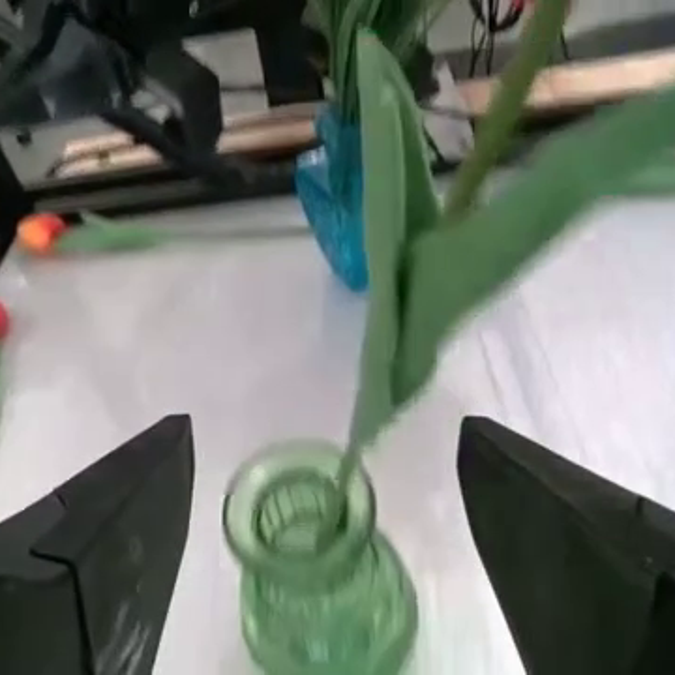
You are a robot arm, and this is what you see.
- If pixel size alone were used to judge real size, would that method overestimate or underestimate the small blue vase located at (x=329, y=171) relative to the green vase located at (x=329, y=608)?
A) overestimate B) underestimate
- B
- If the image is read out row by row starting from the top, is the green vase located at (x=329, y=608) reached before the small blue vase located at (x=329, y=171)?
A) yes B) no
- B
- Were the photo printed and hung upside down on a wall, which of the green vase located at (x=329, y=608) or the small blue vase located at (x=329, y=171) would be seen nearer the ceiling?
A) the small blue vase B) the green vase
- B
